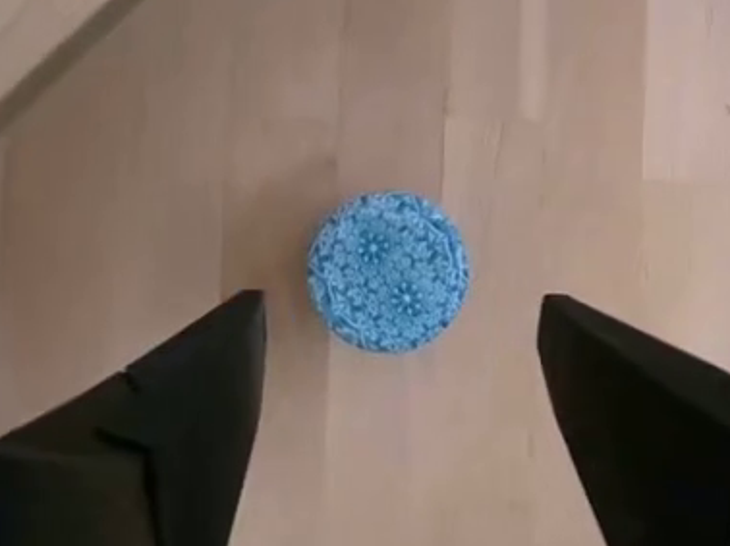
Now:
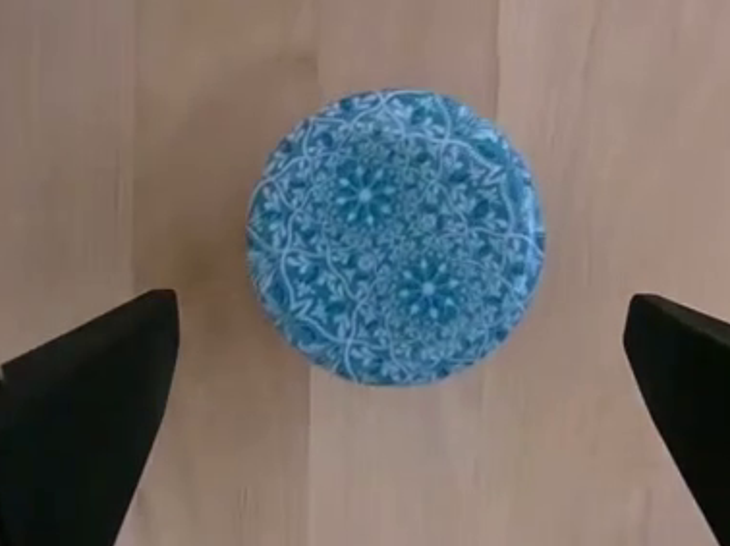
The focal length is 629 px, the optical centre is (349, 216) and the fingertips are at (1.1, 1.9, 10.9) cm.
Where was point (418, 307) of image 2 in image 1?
[401, 308]
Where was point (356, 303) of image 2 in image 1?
[367, 306]
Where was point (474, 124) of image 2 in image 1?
[431, 210]
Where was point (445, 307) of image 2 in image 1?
[415, 308]
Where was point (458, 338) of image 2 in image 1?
[422, 325]
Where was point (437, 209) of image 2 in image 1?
[411, 255]
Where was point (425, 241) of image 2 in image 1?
[405, 272]
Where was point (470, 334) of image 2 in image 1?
[428, 323]
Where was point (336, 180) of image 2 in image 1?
[358, 240]
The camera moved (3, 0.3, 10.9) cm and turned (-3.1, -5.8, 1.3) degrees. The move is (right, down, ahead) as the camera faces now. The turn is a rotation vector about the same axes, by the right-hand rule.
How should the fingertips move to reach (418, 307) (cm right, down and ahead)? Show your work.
In image 1: (401, 308)
Lens distortion: small
Corrected for the turn = (401, 308) rotated by (3.1, 5.8, -1.3) degrees = (467, 273)
Shift in x = 467 - 418 = 49 px
Pixels from centre = 467 - 349 = 118 px
Depth = (focal length · move right - pixels from centre · move ahead) / shift = (629 · 3 - 118 · 10.9) / 49 = (1887 - 1286.2) / 49 = 600.8 / 49 = 12.3 cm
Right of the camera = (x - centre x) · depth / focal length = (418 - 349) · 12.3 / 629 = 1.3 cm
Down from the camera = (y - centre y) · depth / focal length = (307 - 216) · 12.3 / 629 = 1.8 cm
Offset = (right, down, depth) - fingertips = (1.3, 1.8, 12.3) - (1.1, 1.9, 10.9) = (0.2, -0.1, 1.4) cm
Between the fingers? maybe
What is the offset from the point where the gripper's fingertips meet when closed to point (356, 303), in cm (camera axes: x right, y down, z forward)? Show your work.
In image 1: (367, 306)
Lens distortion: small
Corrected for the turn = (367, 306) rotated by (3.1, 5.8, -1.3) degrees = (432, 271)
Shift in x = 432 - 356 = 76 px
Pixels from centre = 432 - 349 = 83 px
Depth = (focal length · move right - pixels from centre · move ahead) / shift = (629 · 3 - 83 · 10.9) / 76 = (1887 - 904.7) / 76 = 982.3 / 76 = 12.9 cm
Right of the camera = (x - centre x) · depth / focal length = (356 - 349) · 12.9 / 629 = 0.1 cm
Down from the camera = (y - centre y) · depth / focal length = (303 - 216) · 12.9 / 629 = 1.8 cm
Offset = (right, down, depth) - fingertips = (0.1, 1.8, 12.9) - (1.1, 1.9, 10.9) = (-1.0, -0.1, 2.0) cm
Between the fingers? no
